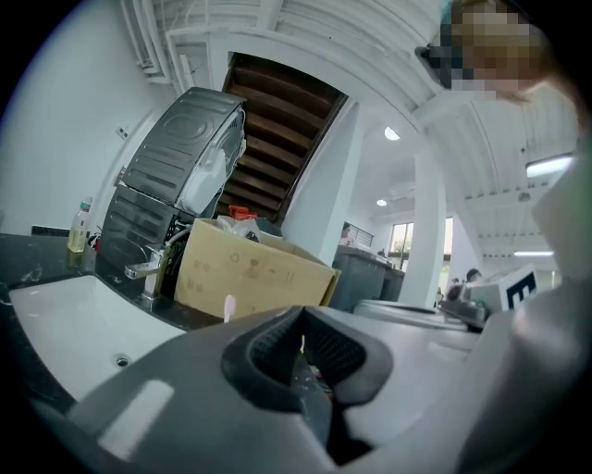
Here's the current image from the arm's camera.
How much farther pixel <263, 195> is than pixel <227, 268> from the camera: 183.5 centimeters.
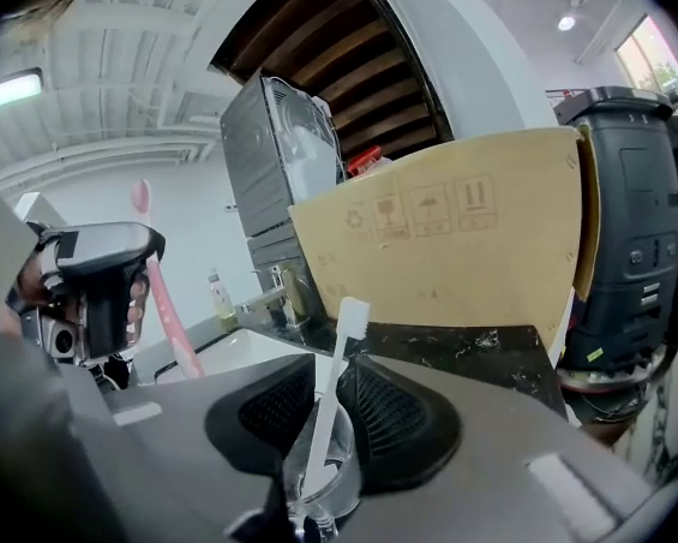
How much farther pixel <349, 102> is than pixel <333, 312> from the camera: 88.6 centimeters.
